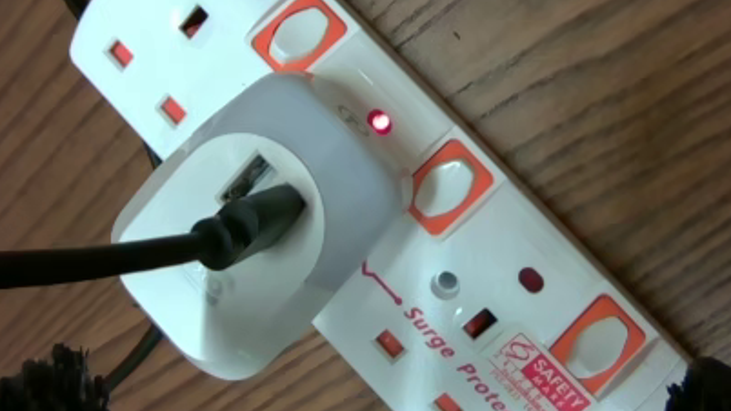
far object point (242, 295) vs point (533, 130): Point (533, 130)
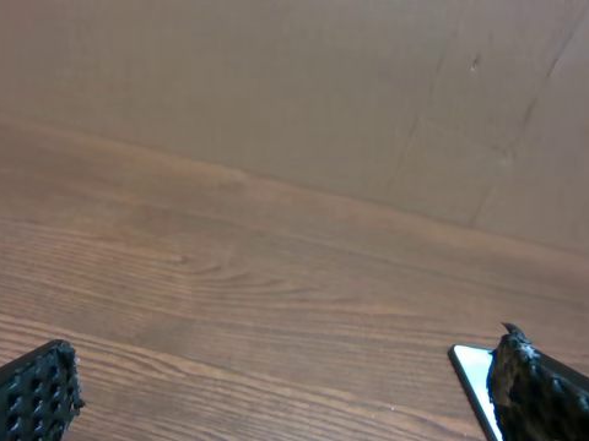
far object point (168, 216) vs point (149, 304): Point (168, 216)
